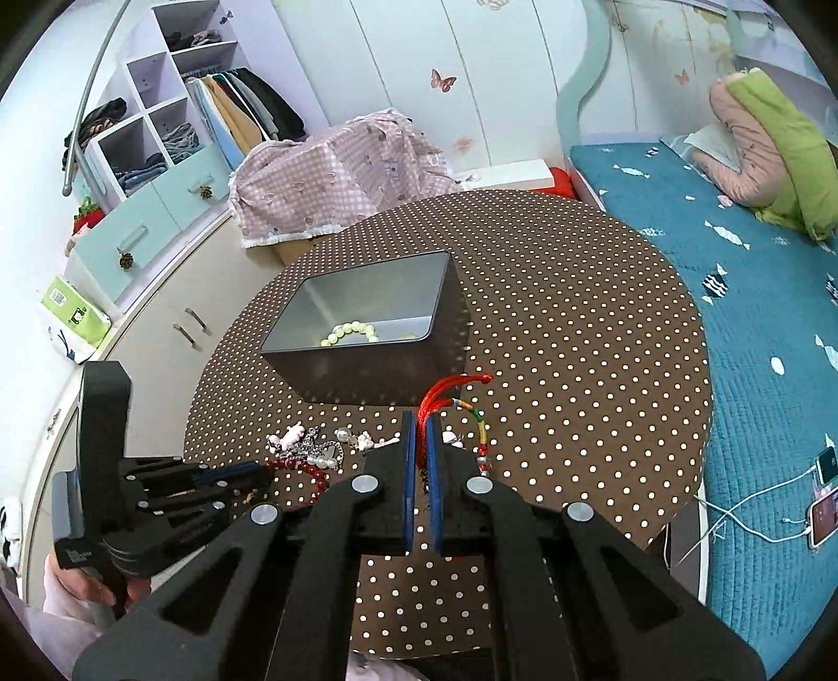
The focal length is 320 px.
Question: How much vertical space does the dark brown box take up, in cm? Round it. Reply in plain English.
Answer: In this pose, the height of the dark brown box is 7 centimetres.

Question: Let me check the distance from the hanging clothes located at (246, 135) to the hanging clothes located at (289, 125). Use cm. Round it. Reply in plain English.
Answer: The real-world distance between the hanging clothes located at (246, 135) and the hanging clothes located at (289, 125) is approximately 29 centimetres.

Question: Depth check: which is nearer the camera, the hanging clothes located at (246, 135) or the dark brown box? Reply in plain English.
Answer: Comparing how far the hanging clothes located at (246, 135) and the dark brown box are from the camera, the nearer is the dark brown box.

